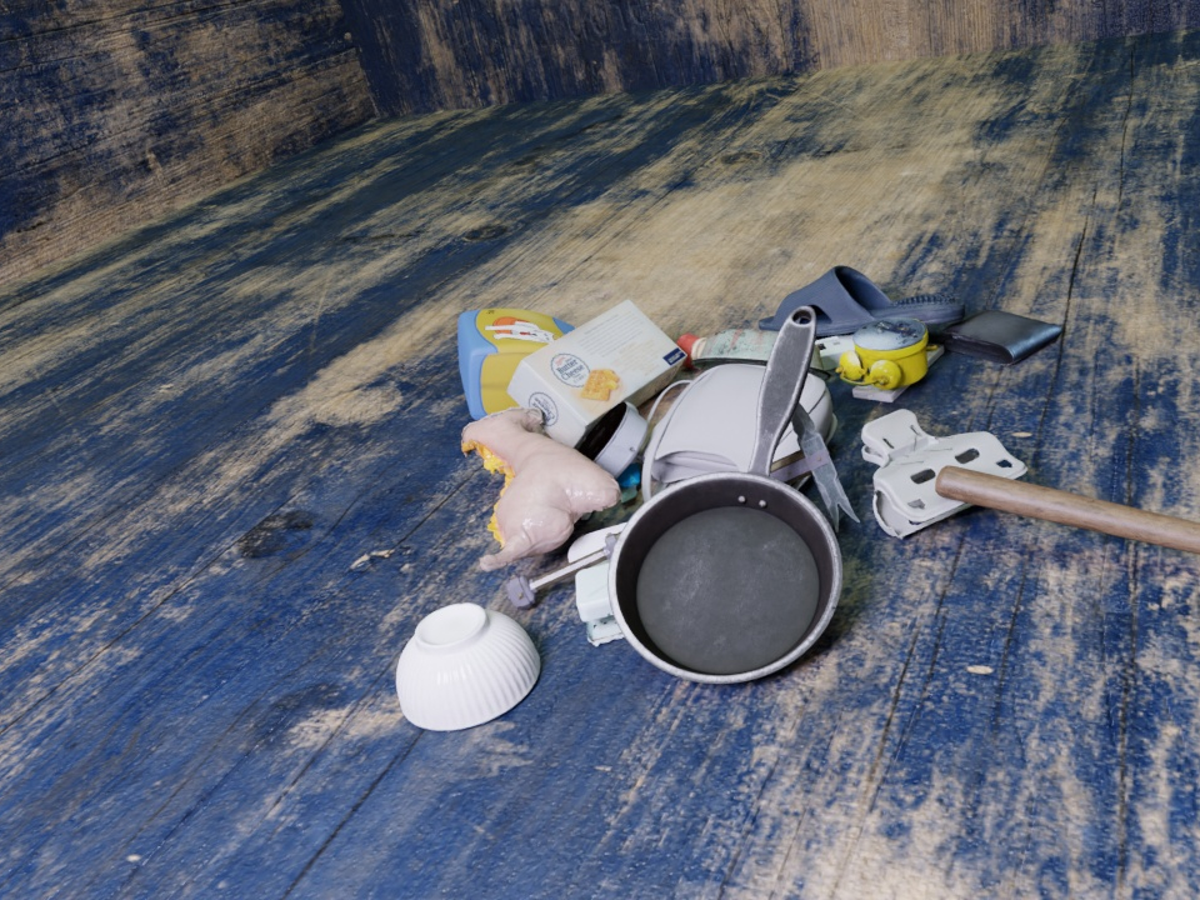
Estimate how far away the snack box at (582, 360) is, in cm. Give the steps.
Opposite edges: (519, 406), (653, 322)
Physical span across the view ~ 18.2 cm
Span in the image = sqrt((653 - 519)**2 + (406 - 322)**2) = 158 px
Focal length ~ 1150 px
Depth = focal length * physical span / span in the image = 1150 * 18.2 / 158 = 132.5 cm
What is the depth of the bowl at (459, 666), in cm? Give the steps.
Opposite edges: (396, 669), (540, 669)
Physical span across the view ~ 11.8 cm
Span in the image = 540 - 396 = 144 px
Depth = focal length * physical span / span in the image = 1150 * 11.8 / 144 = 94.2 cm
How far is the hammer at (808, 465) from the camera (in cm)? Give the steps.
Opposite edges: (504, 584), (847, 495)
Physical span across the view ~ 31.9 cm
Span in the image = sqrt((847 - 504)**2 + (584 - 495)**2) = 354 px
Depth = focal length * physical span / span in the image = 1150 * 31.9 / 354 = 103.6 cm
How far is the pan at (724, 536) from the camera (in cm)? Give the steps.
Opposite edges: (815, 340), (610, 603)
Physical span across the view ~ 28.0 cm
Span in the image = sqrt((815 - 610)**2 + (603 - 340)**2) = 333 px
Depth = focal length * physical span / span in the image = 1150 * 28.0 / 333 = 96.7 cm
